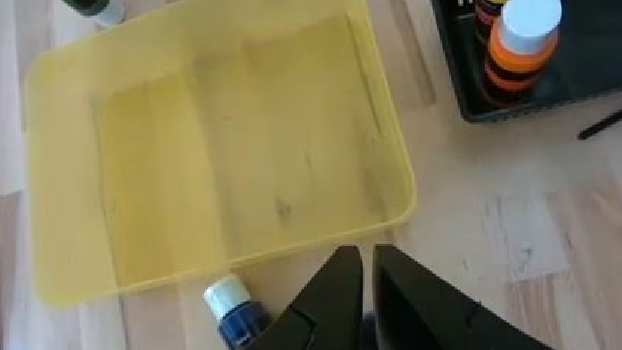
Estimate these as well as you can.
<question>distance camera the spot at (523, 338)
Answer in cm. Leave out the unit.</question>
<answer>6.4</answer>
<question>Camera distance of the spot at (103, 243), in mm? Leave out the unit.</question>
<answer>384</answer>
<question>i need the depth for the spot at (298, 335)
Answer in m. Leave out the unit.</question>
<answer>0.065</answer>
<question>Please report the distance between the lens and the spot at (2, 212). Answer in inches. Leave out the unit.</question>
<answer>16.6</answer>
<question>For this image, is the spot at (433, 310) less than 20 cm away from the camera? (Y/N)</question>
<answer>Y</answer>
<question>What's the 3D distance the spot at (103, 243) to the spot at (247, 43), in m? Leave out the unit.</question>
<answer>0.195</answer>
